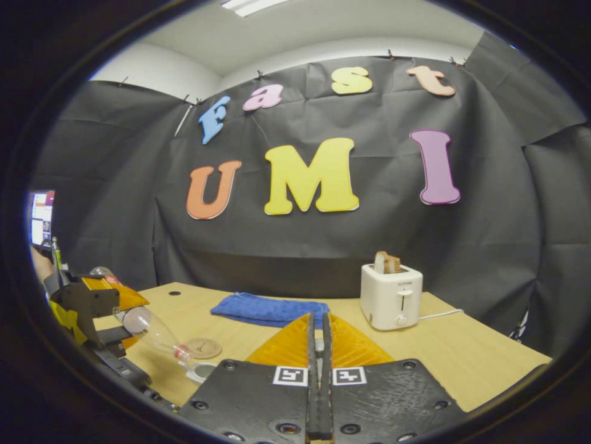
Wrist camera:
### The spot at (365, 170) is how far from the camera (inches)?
Maybe 24.9 inches.

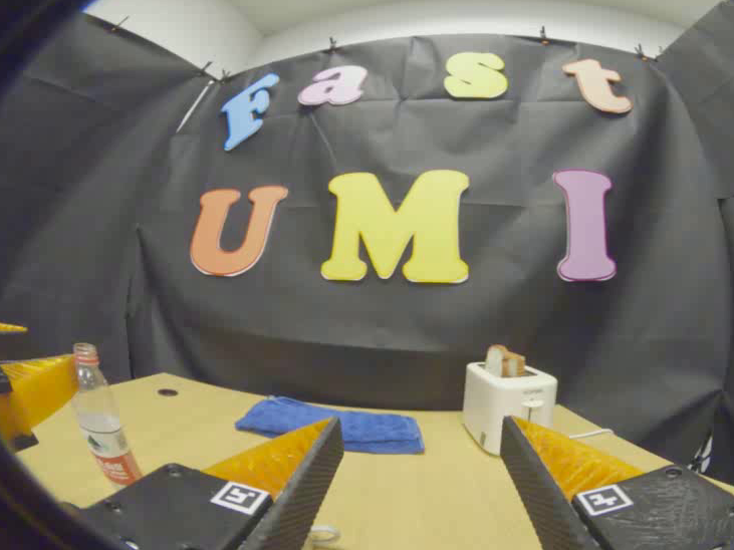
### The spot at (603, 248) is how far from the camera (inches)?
Maybe 23.0 inches.

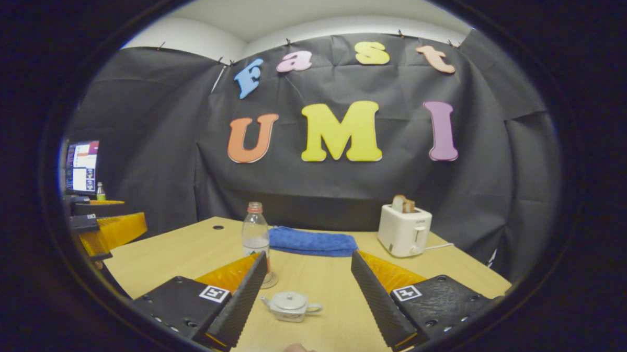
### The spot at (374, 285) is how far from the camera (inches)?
Maybe 3.1 inches.

